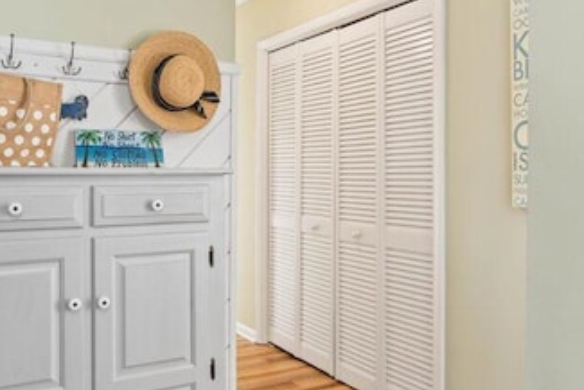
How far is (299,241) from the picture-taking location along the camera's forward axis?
13.3 ft

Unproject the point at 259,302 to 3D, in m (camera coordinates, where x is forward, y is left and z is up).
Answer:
(4.40, 0.25, -0.80)

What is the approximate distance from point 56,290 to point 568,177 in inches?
57.2

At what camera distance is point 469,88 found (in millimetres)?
2749

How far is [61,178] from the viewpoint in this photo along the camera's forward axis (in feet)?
5.43

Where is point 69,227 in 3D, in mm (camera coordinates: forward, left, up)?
(1664, 646, -93)

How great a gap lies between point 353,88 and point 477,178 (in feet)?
3.54

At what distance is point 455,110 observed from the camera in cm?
284

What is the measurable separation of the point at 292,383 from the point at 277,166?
152 centimetres

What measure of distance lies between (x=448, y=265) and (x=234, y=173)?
1.15 metres

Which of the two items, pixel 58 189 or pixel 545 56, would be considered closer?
pixel 545 56

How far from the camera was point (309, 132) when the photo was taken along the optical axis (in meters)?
3.94

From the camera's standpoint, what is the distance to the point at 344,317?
3645 millimetres

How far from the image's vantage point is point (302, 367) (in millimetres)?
3920

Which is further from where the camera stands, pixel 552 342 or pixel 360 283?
pixel 360 283

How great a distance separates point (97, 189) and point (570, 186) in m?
1.44

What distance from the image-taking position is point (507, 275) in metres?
2.59

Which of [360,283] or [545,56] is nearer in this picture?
[545,56]

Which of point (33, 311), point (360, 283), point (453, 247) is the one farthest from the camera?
point (360, 283)

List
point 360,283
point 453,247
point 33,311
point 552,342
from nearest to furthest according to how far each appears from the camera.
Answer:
point 552,342 < point 33,311 < point 453,247 < point 360,283

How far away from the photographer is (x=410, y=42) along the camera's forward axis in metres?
3.10

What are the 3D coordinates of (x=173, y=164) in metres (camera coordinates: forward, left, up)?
(2.35, 0.48, 0.12)

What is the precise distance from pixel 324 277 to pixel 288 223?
543 millimetres
